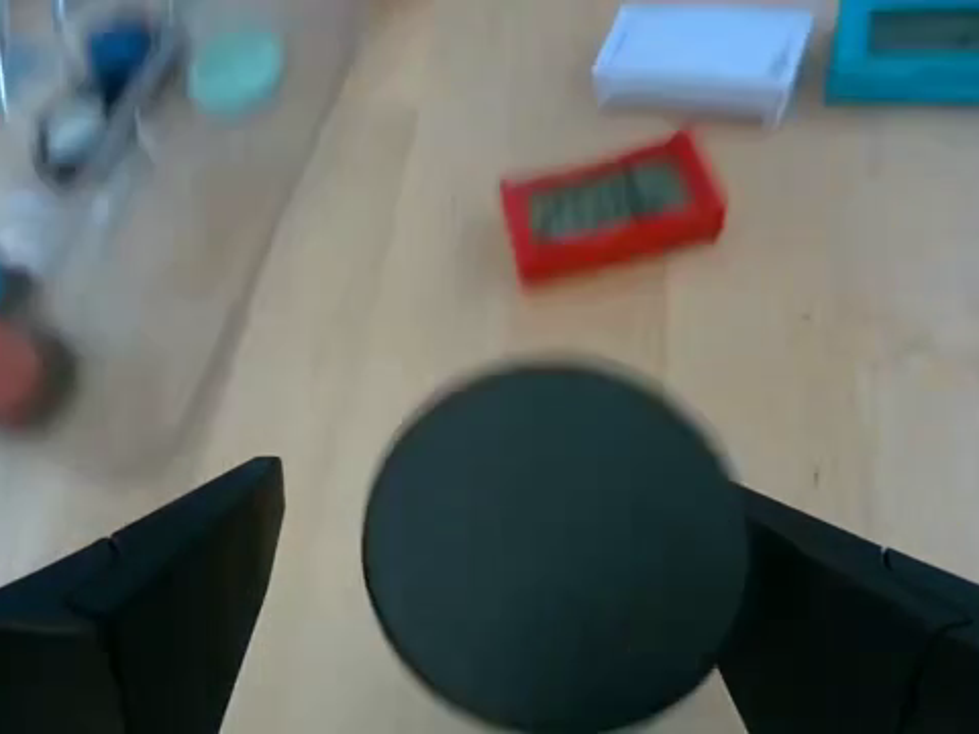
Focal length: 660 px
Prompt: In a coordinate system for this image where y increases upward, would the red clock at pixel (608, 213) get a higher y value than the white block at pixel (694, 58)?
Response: no

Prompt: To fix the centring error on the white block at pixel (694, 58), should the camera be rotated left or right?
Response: right

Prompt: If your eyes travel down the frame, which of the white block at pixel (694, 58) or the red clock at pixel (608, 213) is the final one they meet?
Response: the red clock

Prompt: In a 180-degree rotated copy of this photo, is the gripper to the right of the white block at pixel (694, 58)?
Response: yes

